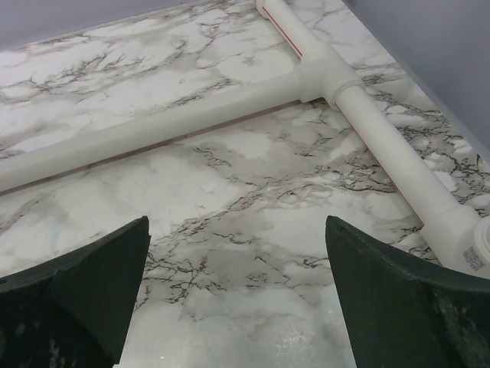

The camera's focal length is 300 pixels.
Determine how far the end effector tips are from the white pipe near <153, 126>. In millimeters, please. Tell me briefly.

153 mm away.

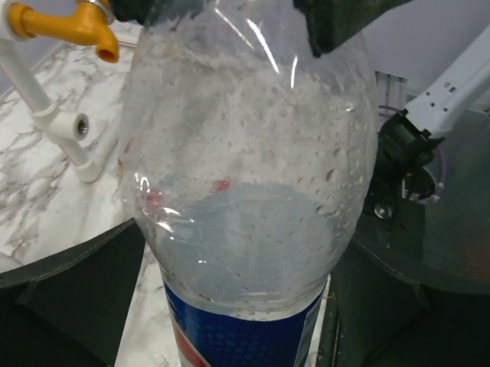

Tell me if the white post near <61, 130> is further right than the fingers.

nope

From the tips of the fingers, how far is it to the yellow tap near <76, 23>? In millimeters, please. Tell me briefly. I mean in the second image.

Close to 253 mm.

